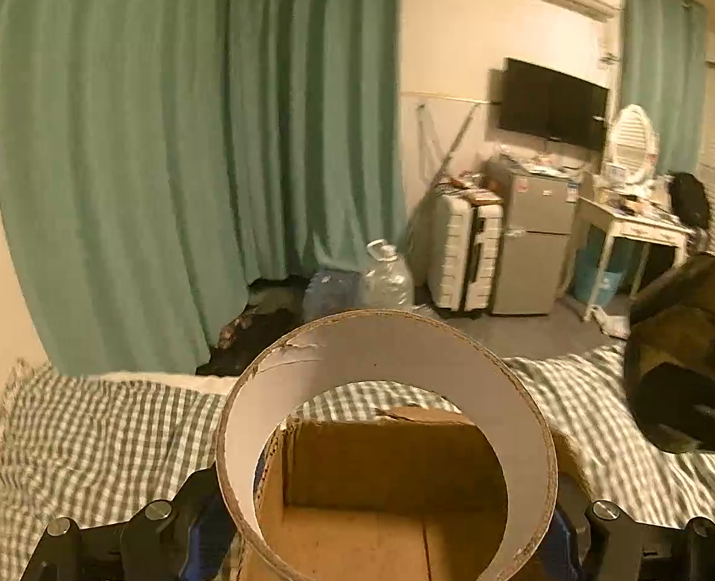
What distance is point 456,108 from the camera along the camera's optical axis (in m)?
1.766

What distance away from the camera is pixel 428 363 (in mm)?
113

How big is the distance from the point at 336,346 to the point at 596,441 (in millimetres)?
468

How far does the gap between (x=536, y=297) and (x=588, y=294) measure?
35.3cm

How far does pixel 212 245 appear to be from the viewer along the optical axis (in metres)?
1.328

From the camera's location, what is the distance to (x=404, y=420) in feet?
1.029

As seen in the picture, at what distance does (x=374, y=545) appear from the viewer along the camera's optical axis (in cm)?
32.8

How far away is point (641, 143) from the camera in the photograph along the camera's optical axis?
1570 millimetres

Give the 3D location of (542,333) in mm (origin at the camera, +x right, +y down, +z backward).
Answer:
(928, 202, -1726)

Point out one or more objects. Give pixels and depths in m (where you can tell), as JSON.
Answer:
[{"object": "small fridge", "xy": [537, 247], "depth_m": 1.637}, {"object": "bed stand teal curtains", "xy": [199, 130], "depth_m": 1.136}, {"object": "wide white cardboard ring", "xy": [482, 406]}, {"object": "green checked blanket", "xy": [101, 437], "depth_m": 0.408}, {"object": "white suitcase", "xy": [466, 259]}, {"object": "dressing table", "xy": [635, 228], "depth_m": 1.477}]

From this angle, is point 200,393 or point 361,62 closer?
point 200,393

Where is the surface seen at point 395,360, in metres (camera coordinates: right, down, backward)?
(0.012, 0.021, -0.115)

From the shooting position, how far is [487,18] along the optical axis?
1525mm

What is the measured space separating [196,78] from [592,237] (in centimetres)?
190.3

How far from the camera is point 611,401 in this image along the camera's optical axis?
0.455 m

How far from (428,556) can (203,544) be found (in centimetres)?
34.5

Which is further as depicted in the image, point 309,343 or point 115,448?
point 115,448

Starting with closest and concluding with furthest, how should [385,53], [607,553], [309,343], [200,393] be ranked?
[607,553], [309,343], [200,393], [385,53]
